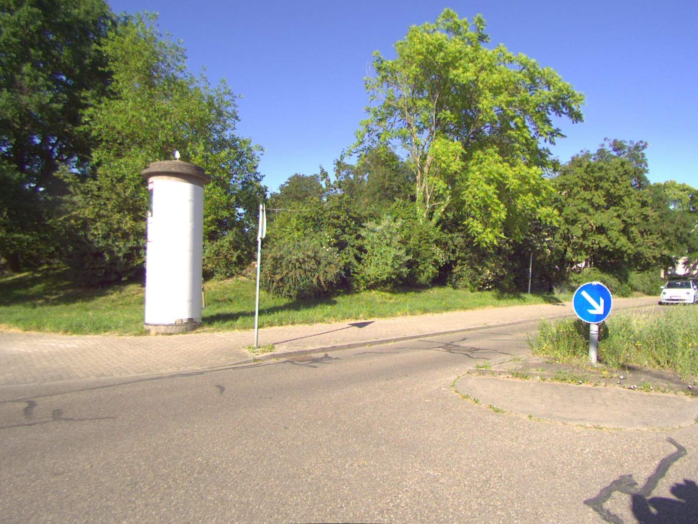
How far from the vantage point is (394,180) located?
45525mm

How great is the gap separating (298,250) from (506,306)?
371 inches

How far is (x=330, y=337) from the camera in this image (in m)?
10.0

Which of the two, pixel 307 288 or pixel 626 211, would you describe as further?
pixel 626 211

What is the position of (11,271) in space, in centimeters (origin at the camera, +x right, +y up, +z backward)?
(-1995, -57, -2504)

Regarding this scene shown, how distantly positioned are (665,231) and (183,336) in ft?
130

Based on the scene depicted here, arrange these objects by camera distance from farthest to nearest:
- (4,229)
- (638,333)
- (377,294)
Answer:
(4,229), (377,294), (638,333)

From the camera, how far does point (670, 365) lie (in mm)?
6375

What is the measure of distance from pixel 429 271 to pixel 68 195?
64.6ft

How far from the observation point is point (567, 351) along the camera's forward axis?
6999mm

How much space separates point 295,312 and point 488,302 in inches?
421

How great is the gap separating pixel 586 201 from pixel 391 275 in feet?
57.8

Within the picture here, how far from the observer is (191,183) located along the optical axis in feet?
35.4

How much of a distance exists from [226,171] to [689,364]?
60.3 feet

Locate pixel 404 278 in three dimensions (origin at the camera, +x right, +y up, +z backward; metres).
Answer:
(2.75, -0.81, -21.41)

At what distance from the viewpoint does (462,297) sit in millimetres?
20732

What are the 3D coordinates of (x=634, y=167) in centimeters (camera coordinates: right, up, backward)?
(2361, 752, -3604)

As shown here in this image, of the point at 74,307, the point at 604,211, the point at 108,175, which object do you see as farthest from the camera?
the point at 604,211

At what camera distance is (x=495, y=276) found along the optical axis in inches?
969

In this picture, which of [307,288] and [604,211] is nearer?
[307,288]

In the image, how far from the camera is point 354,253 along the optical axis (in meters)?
22.6

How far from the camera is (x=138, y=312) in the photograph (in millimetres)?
12957

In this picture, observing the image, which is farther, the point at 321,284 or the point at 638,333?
the point at 321,284
